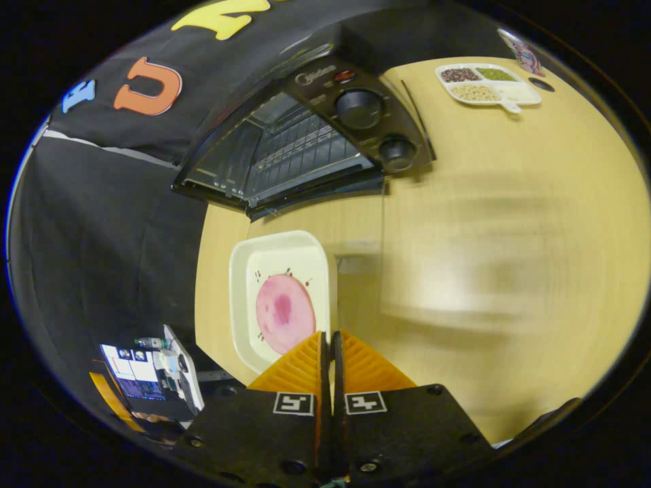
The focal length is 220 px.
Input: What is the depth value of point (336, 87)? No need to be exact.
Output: ~5 in
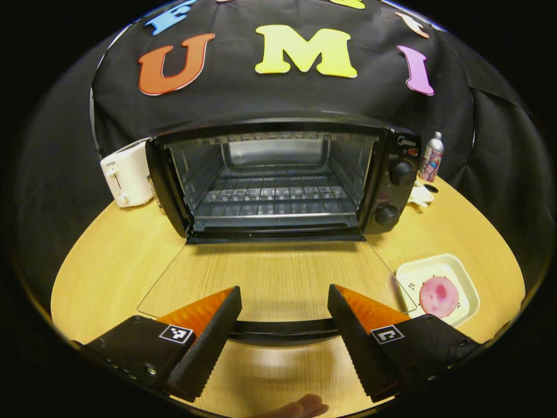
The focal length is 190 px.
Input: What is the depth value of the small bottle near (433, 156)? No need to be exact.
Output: ~15 in
